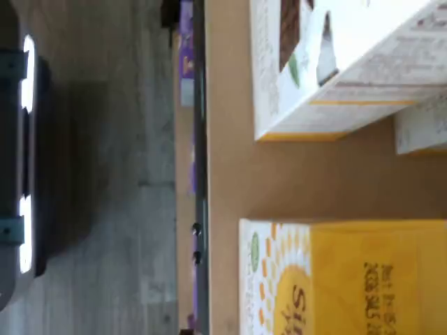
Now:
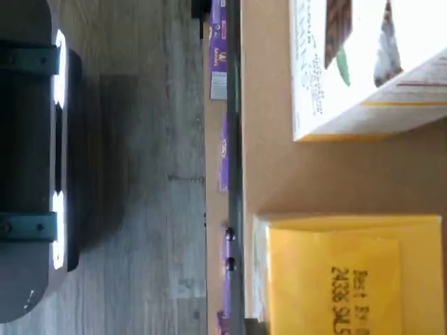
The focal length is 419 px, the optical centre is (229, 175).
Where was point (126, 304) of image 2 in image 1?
[95, 311]
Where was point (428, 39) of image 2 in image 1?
[355, 45]
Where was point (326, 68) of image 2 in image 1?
[280, 71]
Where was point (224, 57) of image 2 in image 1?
[192, 65]
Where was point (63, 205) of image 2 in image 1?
[31, 208]
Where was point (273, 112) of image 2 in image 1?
[237, 113]
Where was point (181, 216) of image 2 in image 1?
[151, 221]
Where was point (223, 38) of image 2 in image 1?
[191, 47]
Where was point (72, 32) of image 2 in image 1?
[40, 39]
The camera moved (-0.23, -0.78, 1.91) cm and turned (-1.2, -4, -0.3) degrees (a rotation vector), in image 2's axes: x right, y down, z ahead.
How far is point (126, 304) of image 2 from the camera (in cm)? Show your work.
Same point in image 1: (95, 311)
Lens distortion: small
With the camera's turn undone = (95, 311) rotated by (1.2, 4, 0.3) degrees = (127, 298)
Disparity in y = 298 − 304 = -6 px, too small to triangulate
Estimated depth ≈ 93.3 cm
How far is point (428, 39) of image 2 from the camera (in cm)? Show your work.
Same point in image 1: (355, 45)
Lens distortion: small
With the camera's turn undone = (355, 45) rotated by (1.2, 4, 0.3) degrees = (389, 33)
Disparity in x = 389 − 428 = -39 px
Pixels from centre = 389 − 229 = 160 px
Depth = (focal length × move right − pixels from centre × move ahead) / disparity = (419 × (-0.23) − 160 × 1.91) / (-39) = (-96.37 − 305.6) / (-39) = -401.97 / (-39) = 10.3 cm
